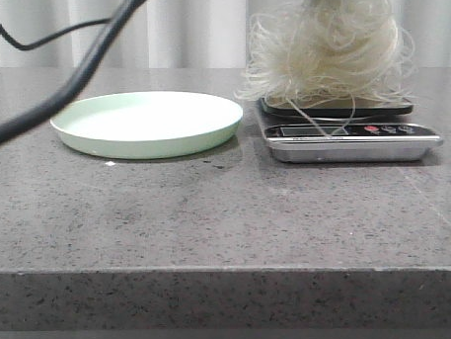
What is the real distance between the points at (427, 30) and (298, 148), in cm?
65.3
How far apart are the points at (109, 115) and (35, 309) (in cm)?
31.0
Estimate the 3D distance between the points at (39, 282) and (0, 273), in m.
0.02
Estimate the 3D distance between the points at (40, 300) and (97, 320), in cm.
3.2
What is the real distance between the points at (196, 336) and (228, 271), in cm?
6.2
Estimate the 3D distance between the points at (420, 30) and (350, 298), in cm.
78.3
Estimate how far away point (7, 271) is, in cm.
25.9
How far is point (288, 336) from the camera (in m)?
0.30
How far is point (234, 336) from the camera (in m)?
0.30
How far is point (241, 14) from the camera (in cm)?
81.2
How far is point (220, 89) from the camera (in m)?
0.87
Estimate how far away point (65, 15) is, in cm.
90.1
